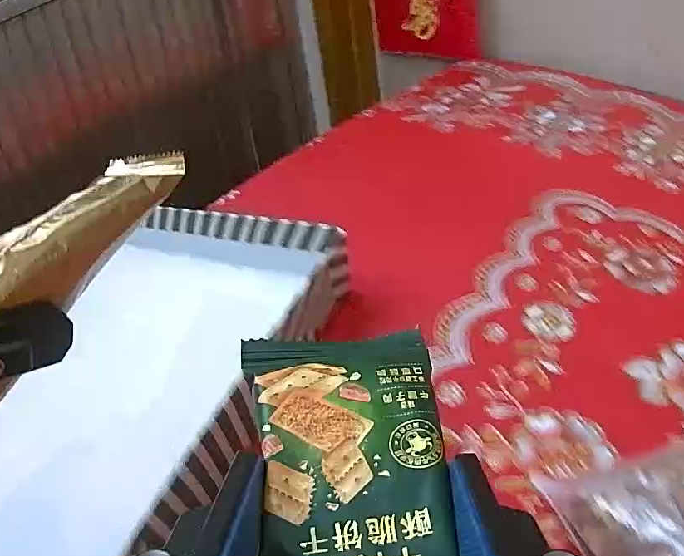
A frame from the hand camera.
### Which one's further back, the green cracker packet at <354, 503> or the tray at <329, 262>?
The tray

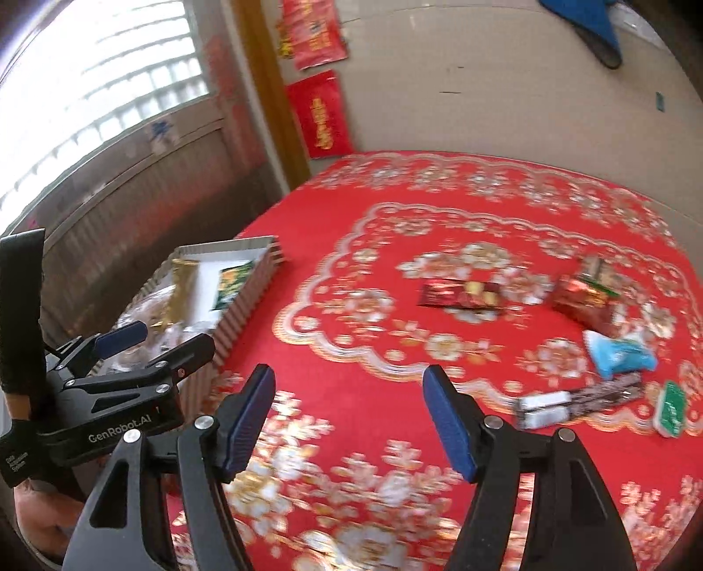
### Which one's further back, the dark red packet at <462, 294> or the red flowered cloth at <396, 246>?
The red flowered cloth

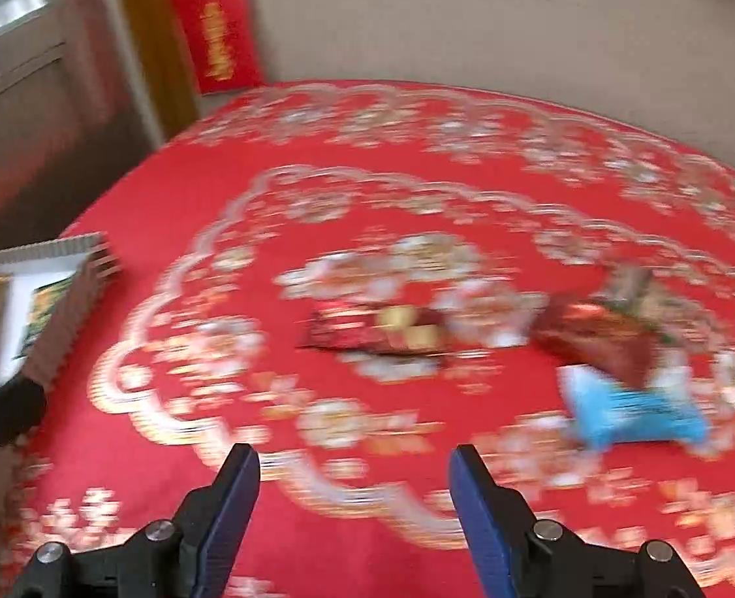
### Which one's further back, the spot at pixel <677, 307> or the light blue packet at <628, 408>?
The spot at pixel <677, 307>

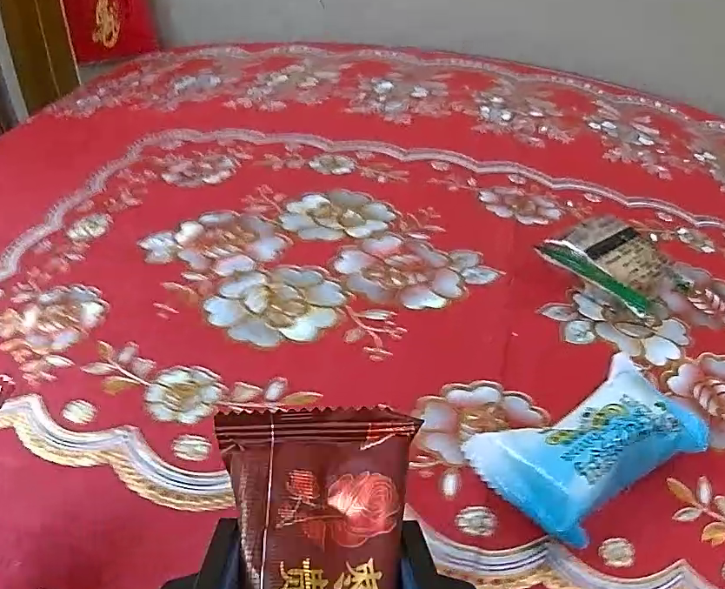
### Which one's further back, the dark brown rose-printed snack packet at <315, 572> or the spot at pixel <567, 404>?
The spot at pixel <567, 404>

